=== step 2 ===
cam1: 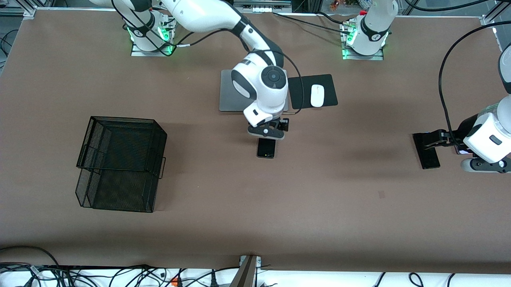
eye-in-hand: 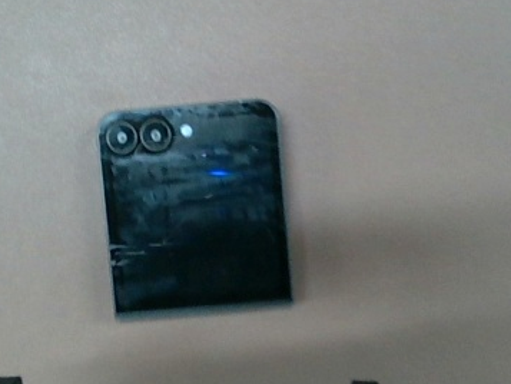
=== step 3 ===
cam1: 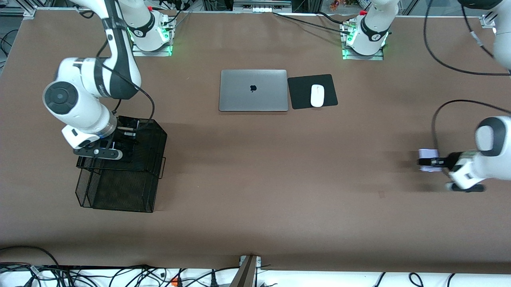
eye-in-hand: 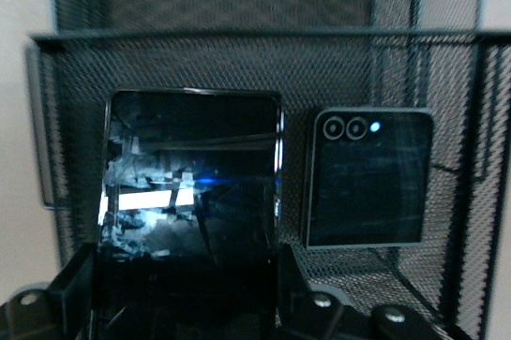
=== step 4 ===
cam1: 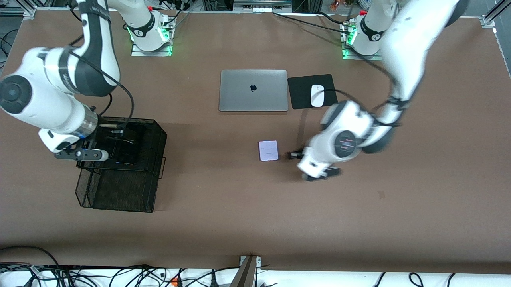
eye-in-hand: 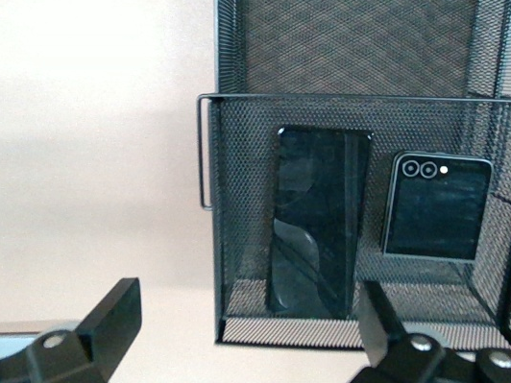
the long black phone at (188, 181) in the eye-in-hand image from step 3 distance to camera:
16.2 centimeters.
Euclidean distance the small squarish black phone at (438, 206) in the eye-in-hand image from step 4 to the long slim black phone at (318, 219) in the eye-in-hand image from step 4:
9.2 centimeters.
